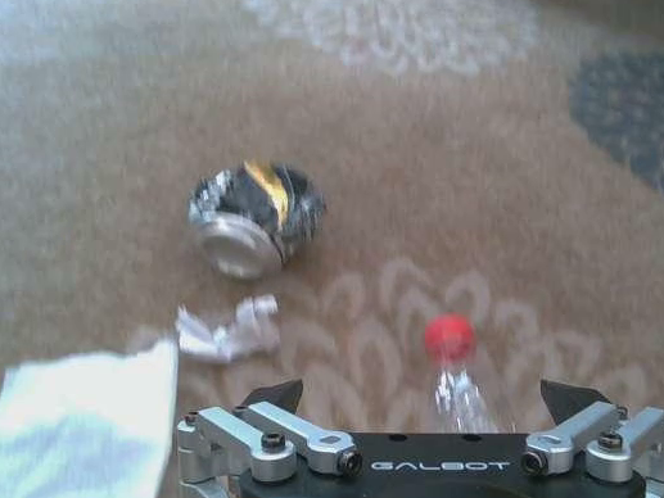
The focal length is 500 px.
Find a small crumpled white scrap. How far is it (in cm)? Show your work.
Pixel: (230, 331)
Edges: (179, 338), (275, 325)
Apparent size = sqrt((275 - 179)**2 + (338 - 325)**2) = 97 px
Physical size ~ 6.2 cm
Depth = focal length * physical size / apparent size = 500 * 6.2 / 97 = 32.0 cm
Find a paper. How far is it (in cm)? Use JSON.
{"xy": [76, 458], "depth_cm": 26.7}
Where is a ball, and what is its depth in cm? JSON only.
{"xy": [253, 214], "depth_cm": 36.0}
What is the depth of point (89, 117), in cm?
47.6
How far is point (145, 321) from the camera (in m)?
0.344
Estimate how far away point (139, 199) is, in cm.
41.8
